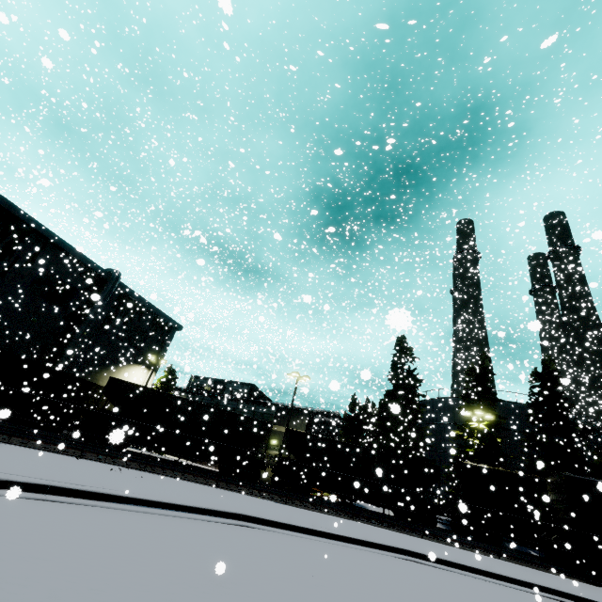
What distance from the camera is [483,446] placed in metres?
26.6

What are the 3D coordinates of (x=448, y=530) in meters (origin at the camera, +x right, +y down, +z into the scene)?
(11.24, 17.56, 22.98)

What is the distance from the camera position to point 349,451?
2339 cm

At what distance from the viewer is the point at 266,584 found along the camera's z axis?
5.41 m

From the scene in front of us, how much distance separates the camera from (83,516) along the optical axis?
6516 millimetres

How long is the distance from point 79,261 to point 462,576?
37232 millimetres

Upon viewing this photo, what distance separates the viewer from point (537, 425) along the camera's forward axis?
3195 centimetres

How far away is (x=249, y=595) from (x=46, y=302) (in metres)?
33.8

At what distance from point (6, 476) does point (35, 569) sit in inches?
175

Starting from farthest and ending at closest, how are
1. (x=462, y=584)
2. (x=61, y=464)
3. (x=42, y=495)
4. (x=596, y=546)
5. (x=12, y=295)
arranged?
(x=12, y=295) > (x=596, y=546) > (x=61, y=464) > (x=462, y=584) > (x=42, y=495)

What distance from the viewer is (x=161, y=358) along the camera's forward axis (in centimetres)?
3769

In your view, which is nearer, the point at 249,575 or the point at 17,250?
the point at 249,575

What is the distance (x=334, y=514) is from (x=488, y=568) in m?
8.22

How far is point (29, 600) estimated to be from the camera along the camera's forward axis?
10.8 ft

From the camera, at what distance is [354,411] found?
109 ft

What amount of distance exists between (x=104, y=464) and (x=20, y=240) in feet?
75.8

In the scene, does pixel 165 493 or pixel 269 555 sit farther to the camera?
pixel 165 493

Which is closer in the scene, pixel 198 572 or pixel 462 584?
pixel 198 572

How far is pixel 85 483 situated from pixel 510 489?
1024 inches

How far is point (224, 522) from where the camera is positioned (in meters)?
9.19

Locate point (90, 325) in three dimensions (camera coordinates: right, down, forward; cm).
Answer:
(-2136, 253, 3058)

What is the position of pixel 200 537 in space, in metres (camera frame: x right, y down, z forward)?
(-2.40, 5.66, 7.21)

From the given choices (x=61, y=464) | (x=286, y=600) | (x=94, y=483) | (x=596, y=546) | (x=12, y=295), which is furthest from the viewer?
(x=12, y=295)
